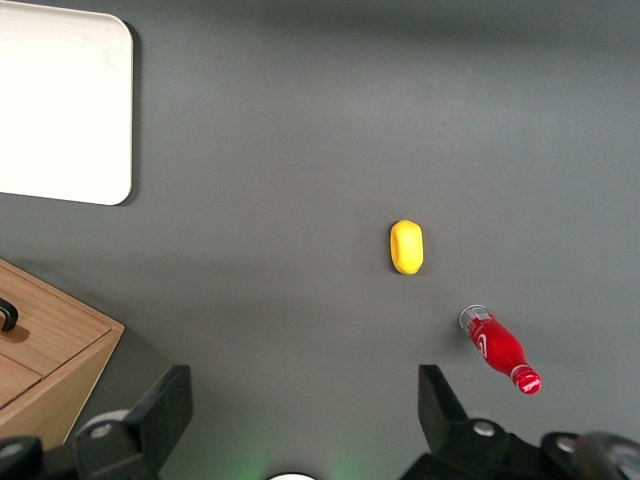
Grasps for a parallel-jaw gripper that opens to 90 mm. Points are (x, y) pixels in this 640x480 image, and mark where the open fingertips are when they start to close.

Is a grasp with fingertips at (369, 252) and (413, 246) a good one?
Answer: No

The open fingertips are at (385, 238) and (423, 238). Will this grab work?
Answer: Yes

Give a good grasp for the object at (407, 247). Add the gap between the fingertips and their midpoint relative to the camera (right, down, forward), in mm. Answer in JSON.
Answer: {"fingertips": [[383, 247], [426, 243]], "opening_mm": 65, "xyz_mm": [121, 8, 583]}

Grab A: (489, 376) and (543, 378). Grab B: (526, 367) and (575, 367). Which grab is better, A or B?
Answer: A

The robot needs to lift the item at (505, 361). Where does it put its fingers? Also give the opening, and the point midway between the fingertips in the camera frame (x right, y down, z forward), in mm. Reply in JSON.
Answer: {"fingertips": [[499, 380], [532, 355]], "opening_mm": 50, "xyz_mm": [237, 158, 474]}

